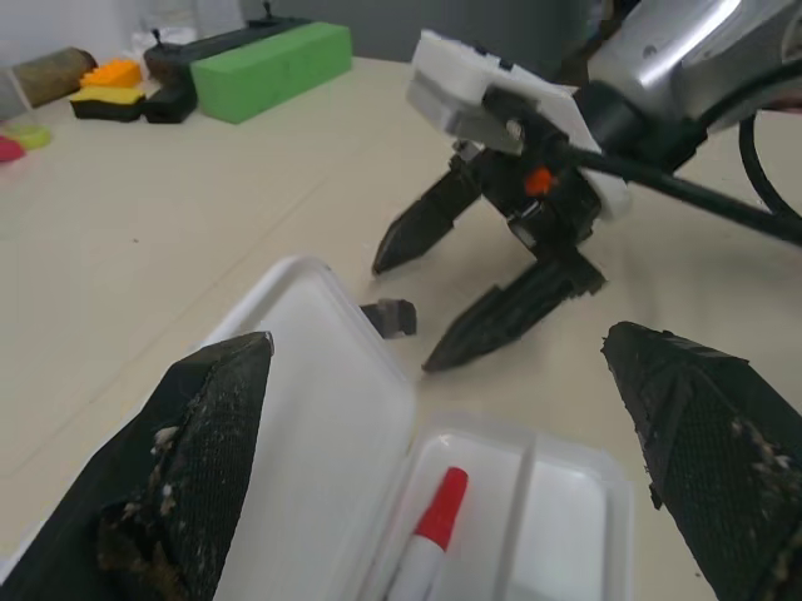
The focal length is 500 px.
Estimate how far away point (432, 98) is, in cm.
17.2
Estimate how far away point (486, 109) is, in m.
0.17
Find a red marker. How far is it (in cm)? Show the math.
Pixel: (419, 566)
Opposite edges: (415, 531), (448, 544)
Size in the image = √((448 - 415)² + (544 - 531)²) = 35 px
Actual size ≈ 1.3 cm
Depth = focal length · actual size / size in the image = 500 · 1.3 / 35 = 18.6 cm
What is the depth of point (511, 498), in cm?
19.7
